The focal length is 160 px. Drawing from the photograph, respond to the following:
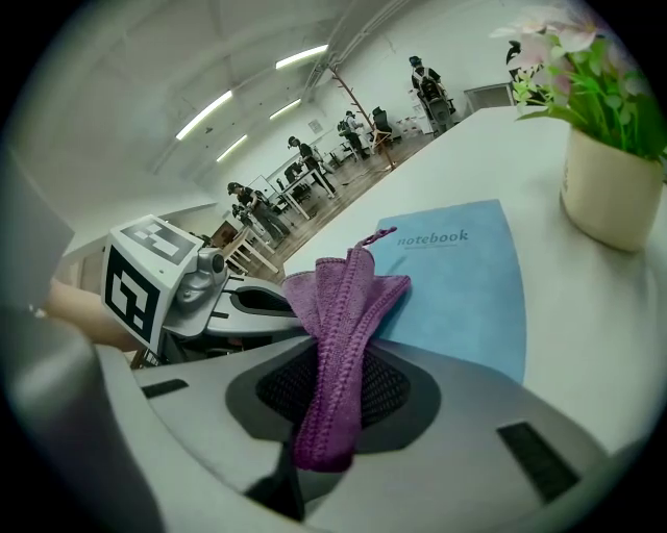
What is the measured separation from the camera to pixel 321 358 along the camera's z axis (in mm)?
89

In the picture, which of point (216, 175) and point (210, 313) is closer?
point (210, 313)

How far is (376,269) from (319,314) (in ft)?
0.28

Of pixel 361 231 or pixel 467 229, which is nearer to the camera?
pixel 467 229

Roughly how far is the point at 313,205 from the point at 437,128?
3.55 meters

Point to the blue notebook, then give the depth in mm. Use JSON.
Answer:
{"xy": [459, 287], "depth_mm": 101}

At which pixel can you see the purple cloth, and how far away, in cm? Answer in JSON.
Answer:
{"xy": [345, 302], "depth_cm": 10.1}

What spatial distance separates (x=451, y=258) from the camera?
4.65 inches

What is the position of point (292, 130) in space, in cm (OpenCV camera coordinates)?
(-152.2, -455.8, 446.6)

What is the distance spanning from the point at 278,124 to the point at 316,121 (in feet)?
4.34

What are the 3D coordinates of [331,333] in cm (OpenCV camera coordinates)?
(-0.3, 4.5, 9.3)

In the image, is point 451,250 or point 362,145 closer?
point 451,250

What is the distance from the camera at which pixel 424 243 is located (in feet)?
0.48

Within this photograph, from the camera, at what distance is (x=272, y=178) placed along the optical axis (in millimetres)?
4972

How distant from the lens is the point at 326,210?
2.98m

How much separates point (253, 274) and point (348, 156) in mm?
4836

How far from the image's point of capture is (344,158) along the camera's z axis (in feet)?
16.05

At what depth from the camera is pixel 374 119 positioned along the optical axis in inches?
137.32

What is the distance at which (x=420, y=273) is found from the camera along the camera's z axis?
0.13 metres
